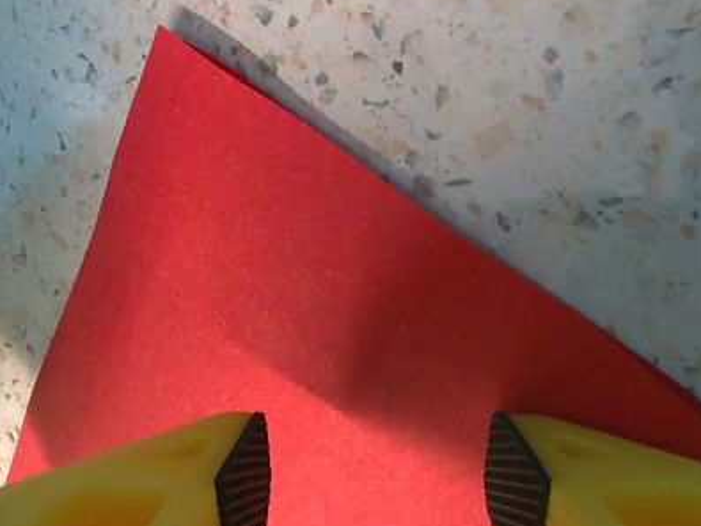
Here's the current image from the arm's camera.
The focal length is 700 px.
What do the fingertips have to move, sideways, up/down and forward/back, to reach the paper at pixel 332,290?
left 0.7 centimetres, up 1.4 centimetres, forward 1.6 centimetres

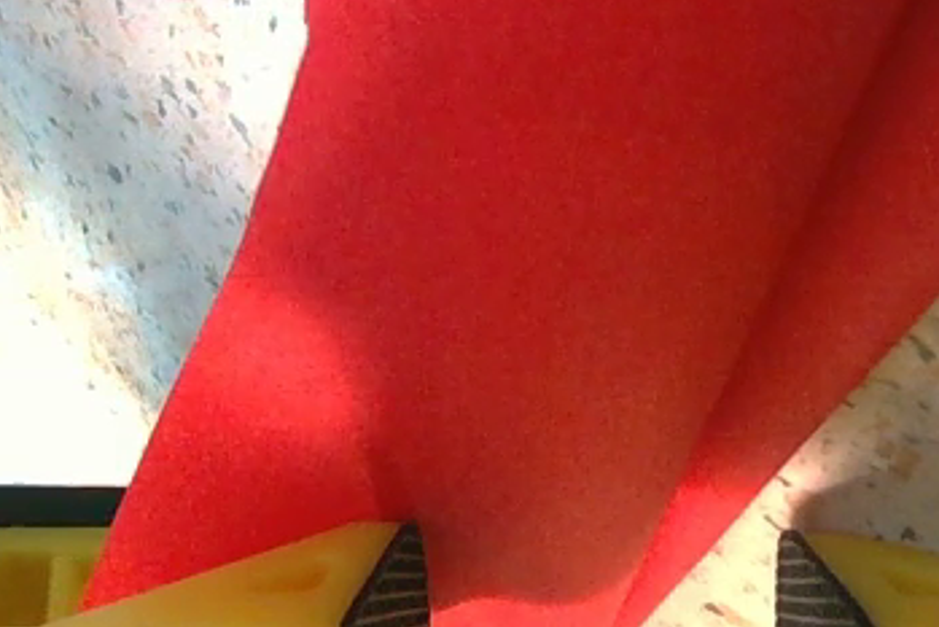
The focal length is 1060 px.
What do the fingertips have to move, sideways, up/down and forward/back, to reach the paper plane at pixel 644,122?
right 0.2 centimetres, up 4.6 centimetres, back 0.6 centimetres

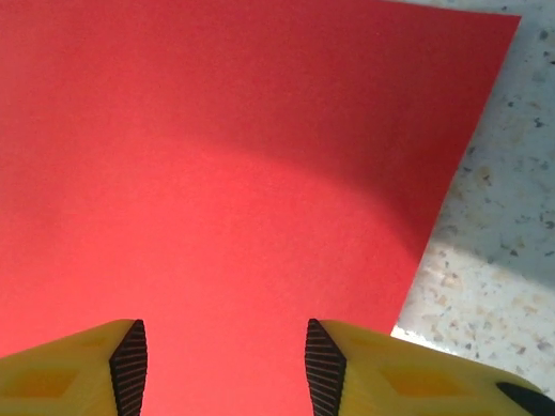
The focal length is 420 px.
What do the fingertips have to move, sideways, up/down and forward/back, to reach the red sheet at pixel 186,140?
left 1.2 centimetres, up 2.6 centimetres, forward 5.8 centimetres

